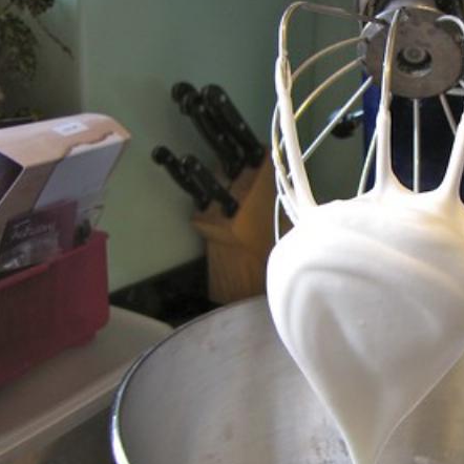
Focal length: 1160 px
Are the camera and point 380,402 separated by more than 1 m?
A) No
B) Yes
Answer: A)
Distance of the knife block at 240,237 relative to point 380,402?
A) 0.304 m
B) 0.205 m
C) 0.451 m
Answer: C)
What's the camera depth reading for the knife block at 240,237?
A) 0.304 m
B) 1.181 m
C) 2.327 m
D) 0.599 m
Answer: B)
Distance of point 140,140 from the lens?
A) 1.119 m
B) 2.076 m
Answer: A)
